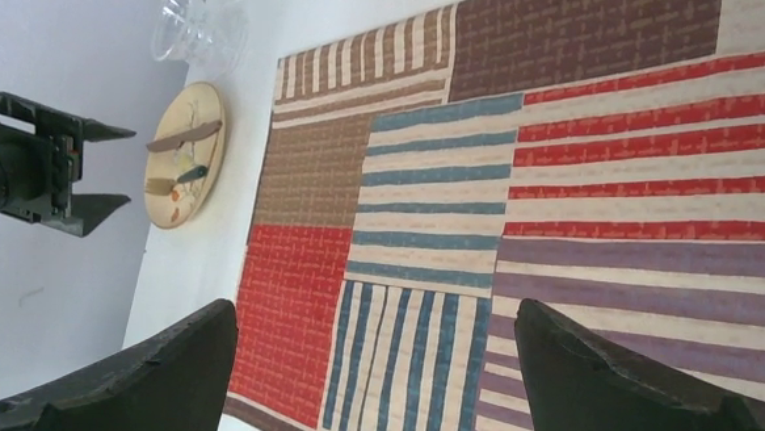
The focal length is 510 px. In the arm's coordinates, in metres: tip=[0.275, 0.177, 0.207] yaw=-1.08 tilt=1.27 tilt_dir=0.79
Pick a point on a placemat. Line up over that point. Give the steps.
Placemat: pixel (567, 138)
Where the gripper would land: (615, 341)
Gap right in the image ≈ -0.016 m
Gap up in the image ≈ 0.132 m
Image right, in the arm's axes = (cos(yaw), sin(yaw)) = (cos(-1.08), sin(-1.08)) = (0.471, -0.882)
Image up, in the arm's axes = (-sin(yaw), cos(yaw)) = (0.882, 0.471)
Move = gap right × image right + gap up × image up = -0.016 × (0.471, -0.882) + 0.132 × (0.882, 0.471) = (0.109, 0.076) m
New position = tip + move = (0.275, 0.177) + (0.109, 0.076) = (0.384, 0.253) m
Length of the move = √(0.109² + 0.076²) = 0.133 m
Lined up already (within 0.02 m)? 0.133 ≥ 0.02, so no
